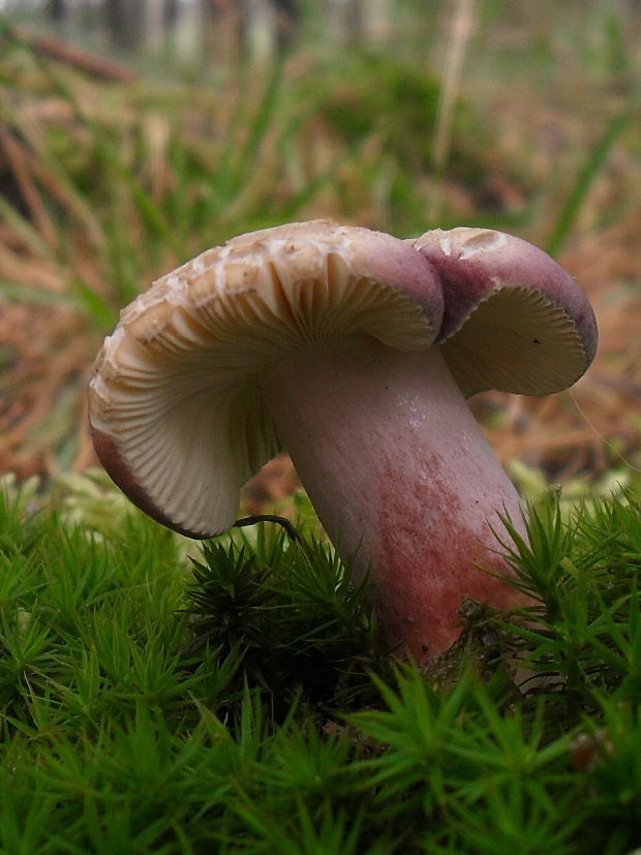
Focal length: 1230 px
From end to end, how long is the mushroom stem at <396, 478>, in cm?
Answer: 5.7
Kindly provide the distance between the mushroom cap at <229, 350> and the mushroom stem at <396, 478>. [cm]
Answer: 3.7
Is the russula mushroom at <341, 395>'s width under 14 cm? Reply YES or NO.
Answer: YES
distance from camera to the mushroom stem at <396, 478>, in cm?
Answer: 21.9
